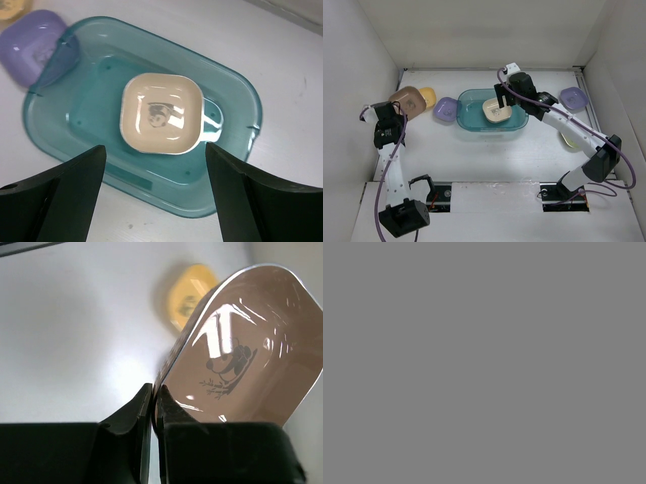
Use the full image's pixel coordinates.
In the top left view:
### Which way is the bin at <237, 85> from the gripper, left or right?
right

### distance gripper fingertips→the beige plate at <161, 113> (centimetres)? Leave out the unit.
22.6

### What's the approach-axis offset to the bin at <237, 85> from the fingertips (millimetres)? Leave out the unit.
183

